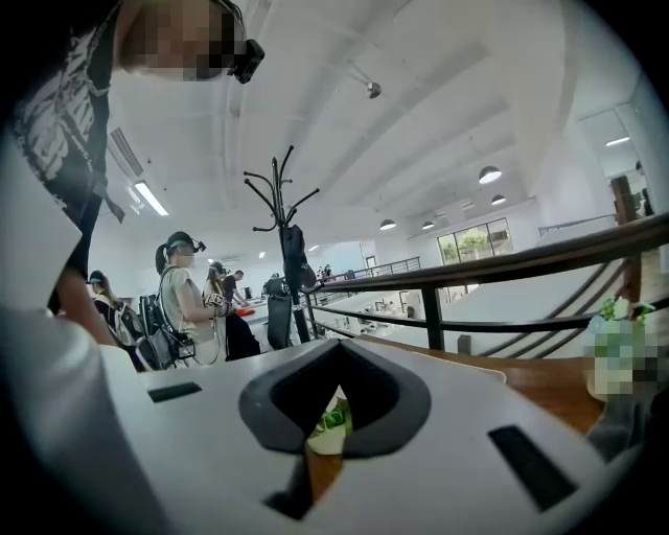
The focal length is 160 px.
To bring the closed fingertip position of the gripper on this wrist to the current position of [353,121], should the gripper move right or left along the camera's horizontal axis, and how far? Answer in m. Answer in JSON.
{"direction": "right", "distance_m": 0.329}

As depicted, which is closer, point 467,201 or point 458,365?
point 458,365

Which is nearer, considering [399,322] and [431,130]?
[399,322]

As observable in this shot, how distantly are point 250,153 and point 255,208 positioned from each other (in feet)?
6.858

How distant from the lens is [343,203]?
523.4 cm

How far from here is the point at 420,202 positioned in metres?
5.426

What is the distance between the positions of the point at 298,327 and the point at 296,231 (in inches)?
16.64

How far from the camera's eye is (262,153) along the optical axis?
260.1 cm

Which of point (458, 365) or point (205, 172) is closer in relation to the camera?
point (458, 365)

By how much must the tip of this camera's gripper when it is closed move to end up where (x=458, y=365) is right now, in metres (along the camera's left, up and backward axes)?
(-0.353, -0.239, -0.228)

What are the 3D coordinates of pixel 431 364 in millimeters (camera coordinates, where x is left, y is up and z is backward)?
(-290, -312, -391)

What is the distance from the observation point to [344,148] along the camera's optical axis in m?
2.993

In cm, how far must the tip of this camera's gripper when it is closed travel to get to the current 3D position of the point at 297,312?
60.4

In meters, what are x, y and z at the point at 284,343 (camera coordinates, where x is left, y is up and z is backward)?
(0.409, -0.648, -1.149)

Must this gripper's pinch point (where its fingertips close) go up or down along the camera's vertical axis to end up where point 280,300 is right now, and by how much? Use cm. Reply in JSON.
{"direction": "down", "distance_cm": 28.7}

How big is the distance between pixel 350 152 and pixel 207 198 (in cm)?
359.2

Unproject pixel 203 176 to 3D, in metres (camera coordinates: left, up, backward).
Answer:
(2.707, 1.755, -2.425)

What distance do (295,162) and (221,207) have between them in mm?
2428

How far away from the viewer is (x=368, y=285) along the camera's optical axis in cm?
81.6

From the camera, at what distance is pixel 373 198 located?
5093 millimetres

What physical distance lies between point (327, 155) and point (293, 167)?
83.6cm

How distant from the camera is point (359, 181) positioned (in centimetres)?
420.8

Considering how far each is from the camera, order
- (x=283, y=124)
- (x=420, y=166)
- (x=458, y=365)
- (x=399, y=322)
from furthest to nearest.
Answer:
(x=420, y=166), (x=283, y=124), (x=399, y=322), (x=458, y=365)

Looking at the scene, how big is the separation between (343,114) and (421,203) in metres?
4.587

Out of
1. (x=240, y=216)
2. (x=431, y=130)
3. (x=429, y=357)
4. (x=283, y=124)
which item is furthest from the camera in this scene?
(x=240, y=216)

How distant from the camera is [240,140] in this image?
84.22 inches

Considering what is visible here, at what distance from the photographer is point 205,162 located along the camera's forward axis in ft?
7.053
